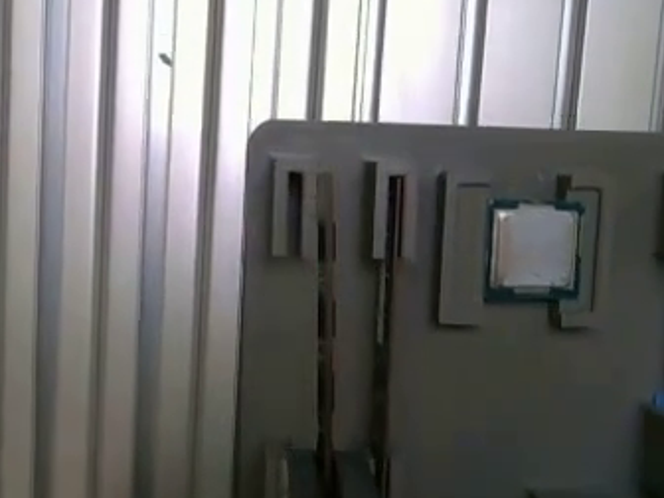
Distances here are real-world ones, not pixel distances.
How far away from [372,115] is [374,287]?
0.066 m

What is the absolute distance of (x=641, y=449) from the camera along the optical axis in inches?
12.40

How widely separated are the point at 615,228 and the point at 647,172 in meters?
0.024

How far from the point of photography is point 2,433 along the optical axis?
299mm

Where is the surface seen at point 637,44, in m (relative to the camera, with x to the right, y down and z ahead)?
(0.117, -0.079, 0.313)

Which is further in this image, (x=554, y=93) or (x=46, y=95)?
(x=554, y=93)

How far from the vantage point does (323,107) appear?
0.986ft

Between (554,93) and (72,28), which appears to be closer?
(72,28)

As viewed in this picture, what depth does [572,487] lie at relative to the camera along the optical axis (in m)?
0.318

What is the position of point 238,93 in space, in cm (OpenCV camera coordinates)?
(-3.6, -5.9, 29.7)

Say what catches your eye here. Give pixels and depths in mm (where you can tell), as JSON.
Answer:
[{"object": "square silver processor", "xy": [534, 251], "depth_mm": 296}, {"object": "ram", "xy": [327, 348]}]

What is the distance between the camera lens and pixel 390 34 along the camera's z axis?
0.990 ft

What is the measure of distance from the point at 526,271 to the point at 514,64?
8.0 cm

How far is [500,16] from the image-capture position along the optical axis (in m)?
0.306

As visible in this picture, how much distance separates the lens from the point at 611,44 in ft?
1.023

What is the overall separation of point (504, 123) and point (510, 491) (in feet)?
0.476

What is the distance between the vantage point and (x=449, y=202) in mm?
292
